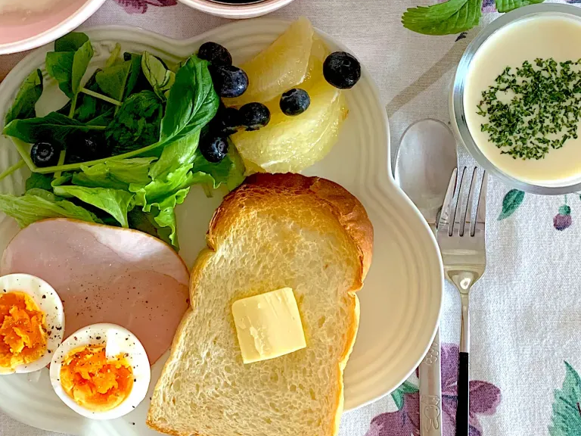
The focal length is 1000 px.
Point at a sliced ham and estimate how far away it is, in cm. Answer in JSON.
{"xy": [106, 277], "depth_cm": 44.1}
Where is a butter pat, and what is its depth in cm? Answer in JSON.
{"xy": [268, 325], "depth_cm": 42.5}
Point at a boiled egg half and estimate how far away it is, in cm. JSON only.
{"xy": [15, 324], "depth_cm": 42.1}
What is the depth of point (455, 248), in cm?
44.7
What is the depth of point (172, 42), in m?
0.438
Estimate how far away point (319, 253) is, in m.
0.435
